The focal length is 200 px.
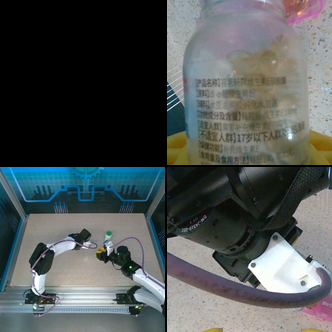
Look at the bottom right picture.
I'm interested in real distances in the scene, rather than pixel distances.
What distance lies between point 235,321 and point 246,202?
0.242 meters

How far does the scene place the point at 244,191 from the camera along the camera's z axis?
14.3cm

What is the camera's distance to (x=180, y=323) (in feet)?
1.155

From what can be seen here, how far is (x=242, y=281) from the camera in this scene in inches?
9.59

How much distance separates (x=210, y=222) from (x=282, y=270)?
0.098m

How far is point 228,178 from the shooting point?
14.2 centimetres

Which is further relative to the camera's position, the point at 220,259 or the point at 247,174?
the point at 220,259

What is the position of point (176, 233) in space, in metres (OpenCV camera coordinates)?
(-0.057, -0.012, 0.163)

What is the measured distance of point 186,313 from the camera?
36.6 cm

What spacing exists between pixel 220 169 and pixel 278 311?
255 millimetres

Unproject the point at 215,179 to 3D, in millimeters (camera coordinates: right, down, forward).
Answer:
(-24, -48, 145)

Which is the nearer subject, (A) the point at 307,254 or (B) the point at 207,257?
(A) the point at 307,254

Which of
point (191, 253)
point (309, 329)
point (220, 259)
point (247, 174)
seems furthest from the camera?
point (191, 253)

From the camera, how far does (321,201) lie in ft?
1.938

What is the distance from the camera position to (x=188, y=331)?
1.100 feet

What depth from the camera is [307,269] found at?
8.09 inches

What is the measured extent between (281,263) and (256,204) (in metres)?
0.088

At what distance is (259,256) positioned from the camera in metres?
0.231

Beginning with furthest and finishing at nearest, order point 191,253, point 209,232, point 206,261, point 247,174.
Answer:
1. point 191,253
2. point 206,261
3. point 209,232
4. point 247,174

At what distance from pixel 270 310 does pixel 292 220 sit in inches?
6.83

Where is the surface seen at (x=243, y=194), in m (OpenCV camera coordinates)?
(-0.004, -0.038, 0.145)

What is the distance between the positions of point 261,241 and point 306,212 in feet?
1.262
